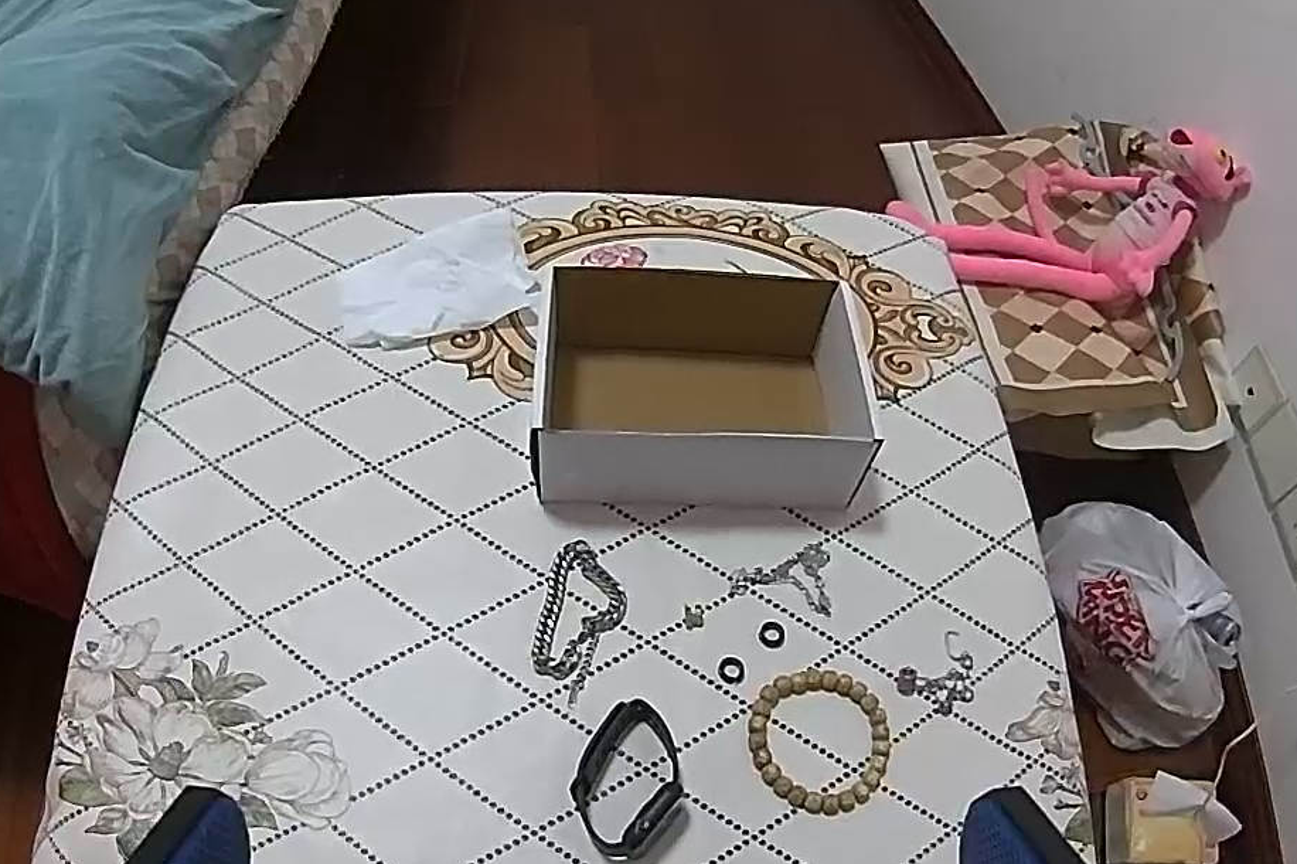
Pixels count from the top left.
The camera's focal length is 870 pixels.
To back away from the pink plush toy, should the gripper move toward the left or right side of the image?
Left.
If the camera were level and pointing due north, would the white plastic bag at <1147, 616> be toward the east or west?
East.
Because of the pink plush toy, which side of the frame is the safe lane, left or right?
Left.
